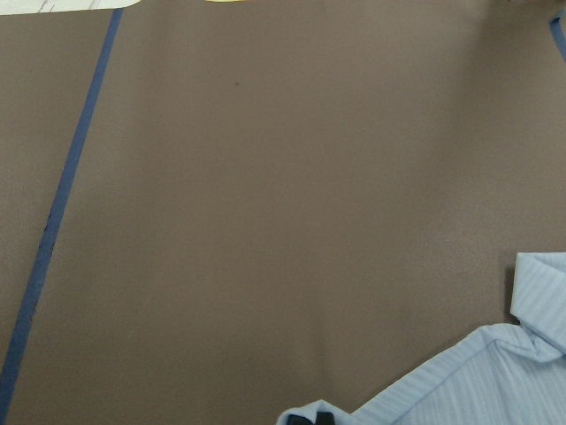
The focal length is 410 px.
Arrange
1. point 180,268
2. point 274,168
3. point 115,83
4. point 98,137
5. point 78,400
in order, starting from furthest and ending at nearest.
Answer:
point 115,83
point 98,137
point 274,168
point 180,268
point 78,400

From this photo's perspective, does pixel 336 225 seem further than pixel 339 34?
No

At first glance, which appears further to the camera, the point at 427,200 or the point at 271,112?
the point at 271,112

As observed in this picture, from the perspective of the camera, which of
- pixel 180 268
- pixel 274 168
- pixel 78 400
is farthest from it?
pixel 274 168

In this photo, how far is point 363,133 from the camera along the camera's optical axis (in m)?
0.308

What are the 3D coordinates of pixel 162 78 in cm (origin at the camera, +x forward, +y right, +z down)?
(34.9, -10.3, -11.6)

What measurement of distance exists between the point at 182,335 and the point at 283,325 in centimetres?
5.8

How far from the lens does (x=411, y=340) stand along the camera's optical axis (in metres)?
0.229

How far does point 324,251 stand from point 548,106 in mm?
214

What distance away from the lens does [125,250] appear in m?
0.266

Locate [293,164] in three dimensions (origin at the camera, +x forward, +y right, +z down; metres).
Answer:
(0.296, 0.007, -0.036)

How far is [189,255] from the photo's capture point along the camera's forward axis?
262 millimetres

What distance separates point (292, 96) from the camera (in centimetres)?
33.2

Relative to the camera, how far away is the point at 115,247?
10.51 inches

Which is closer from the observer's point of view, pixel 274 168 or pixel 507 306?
pixel 507 306

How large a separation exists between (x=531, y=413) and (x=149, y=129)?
0.997ft

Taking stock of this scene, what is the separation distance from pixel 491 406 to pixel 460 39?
296 millimetres

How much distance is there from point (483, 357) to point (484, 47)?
0.264 meters

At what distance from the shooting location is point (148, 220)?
0.909ft

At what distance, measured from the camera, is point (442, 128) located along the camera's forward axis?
1.007 ft

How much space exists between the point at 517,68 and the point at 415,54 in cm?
8.3

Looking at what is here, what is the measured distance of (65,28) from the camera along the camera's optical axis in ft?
1.285

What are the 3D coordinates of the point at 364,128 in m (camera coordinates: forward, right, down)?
(0.310, 0.061, -0.065)
